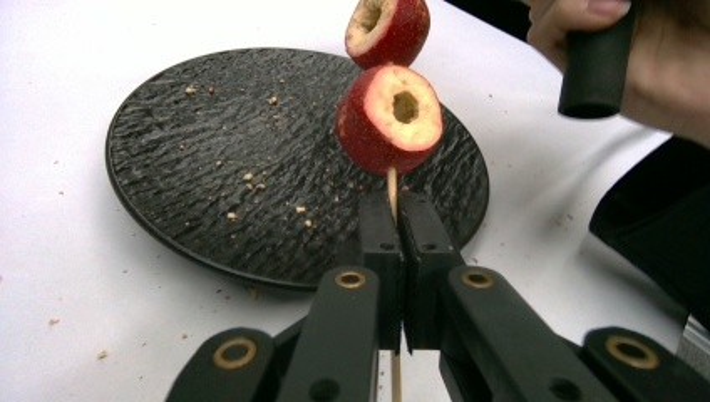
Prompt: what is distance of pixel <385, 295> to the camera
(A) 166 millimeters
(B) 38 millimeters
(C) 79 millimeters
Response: (C)

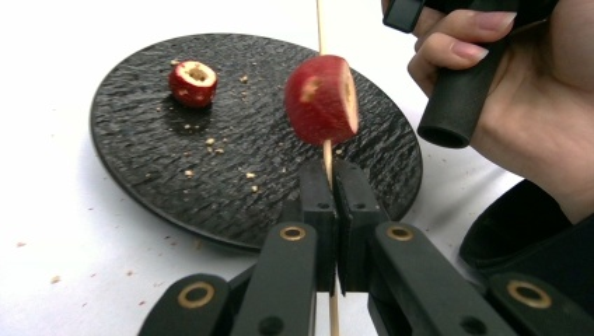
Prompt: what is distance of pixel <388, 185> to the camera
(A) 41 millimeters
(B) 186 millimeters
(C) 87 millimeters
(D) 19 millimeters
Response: (B)

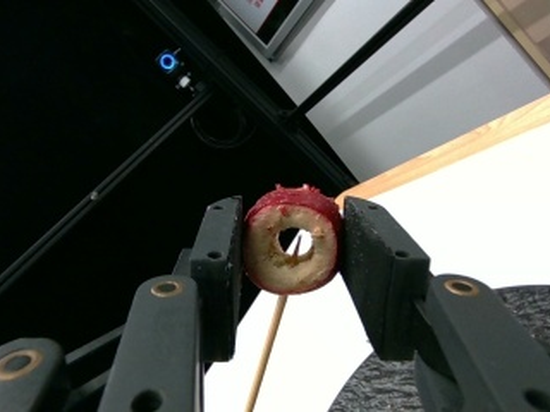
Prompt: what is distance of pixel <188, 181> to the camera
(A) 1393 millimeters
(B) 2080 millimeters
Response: (A)

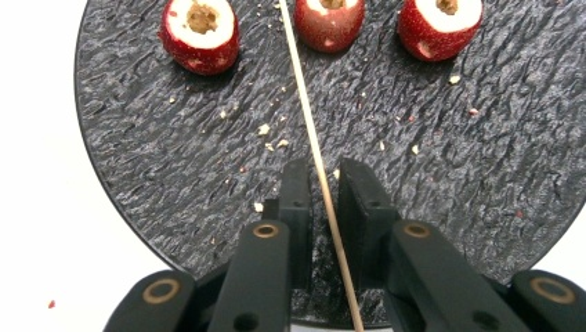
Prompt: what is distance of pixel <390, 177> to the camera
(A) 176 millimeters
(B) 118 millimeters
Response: (B)

